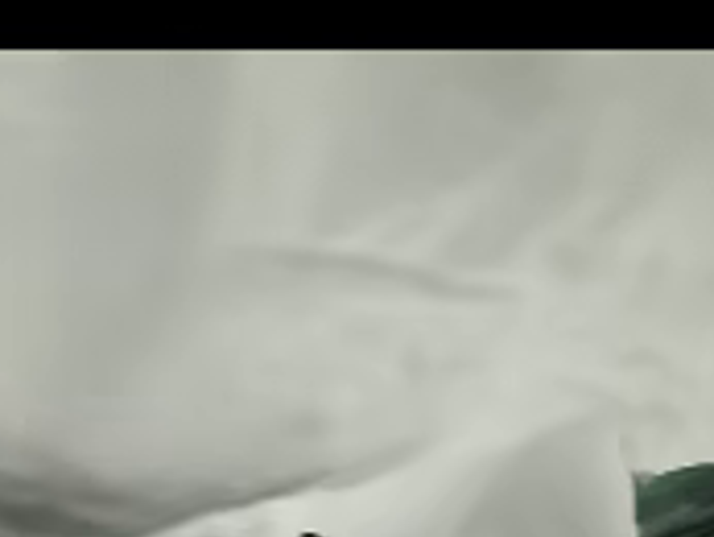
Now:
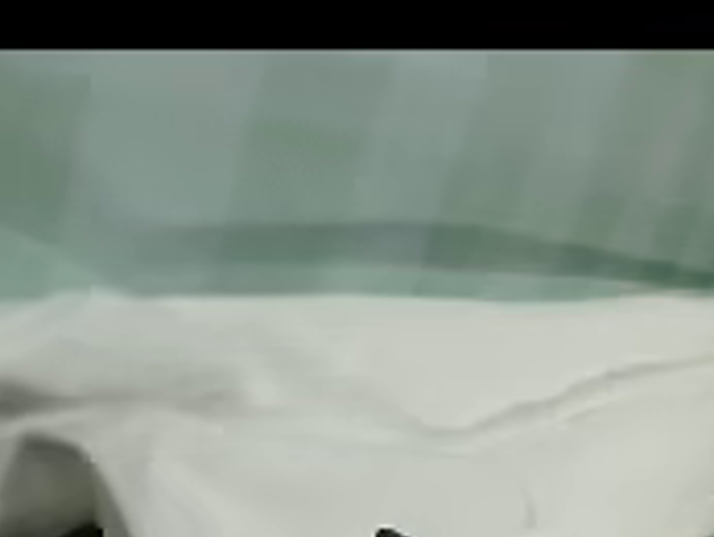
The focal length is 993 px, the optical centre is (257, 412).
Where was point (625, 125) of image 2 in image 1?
out of view
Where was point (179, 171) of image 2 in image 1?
out of view
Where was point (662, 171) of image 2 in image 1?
out of view
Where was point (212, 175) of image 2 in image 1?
out of view
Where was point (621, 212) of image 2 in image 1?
out of view
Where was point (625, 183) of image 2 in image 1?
out of view
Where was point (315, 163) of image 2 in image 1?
out of view
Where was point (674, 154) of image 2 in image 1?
out of view
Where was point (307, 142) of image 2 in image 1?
out of view
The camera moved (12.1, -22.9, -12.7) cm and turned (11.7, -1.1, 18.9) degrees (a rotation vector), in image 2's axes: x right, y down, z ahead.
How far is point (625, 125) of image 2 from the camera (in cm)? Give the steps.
In image 1: out of view, so can't triangulate
Depth by eye ~ 31.7 cm
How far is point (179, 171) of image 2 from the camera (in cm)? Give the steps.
In image 1: out of view, so can't triangulate
Depth by eye ~ 19.1 cm
